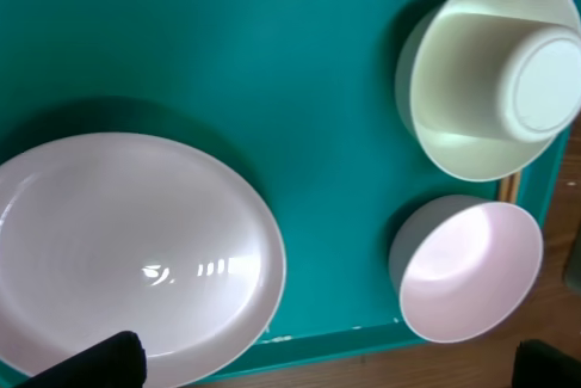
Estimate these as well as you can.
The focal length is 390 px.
Q1. side-to-side offset of the plate at pixel 116,238 from fingertips
Use centimeters.
A1. 13.6 centimetres to the left

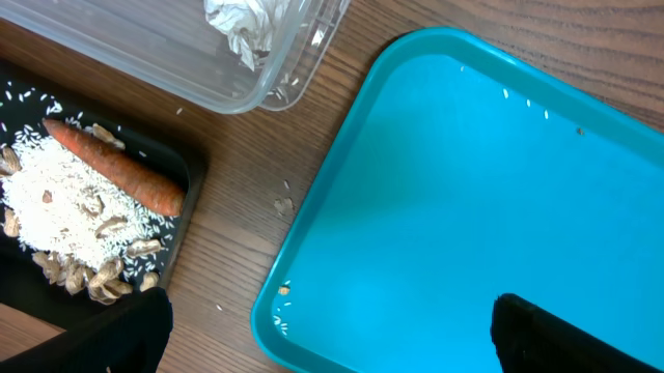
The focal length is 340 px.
Q2. side-to-side offset of the carrot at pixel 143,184 from fingertips
Use centimeters.
A2. 14.2 centimetres to the left

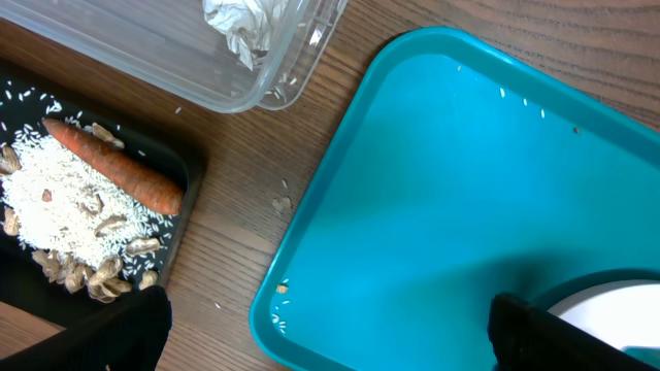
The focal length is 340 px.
Q3. side-to-side offset of the black tray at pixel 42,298 from fingertips
Use centimeters.
A3. 26.5 centimetres to the left

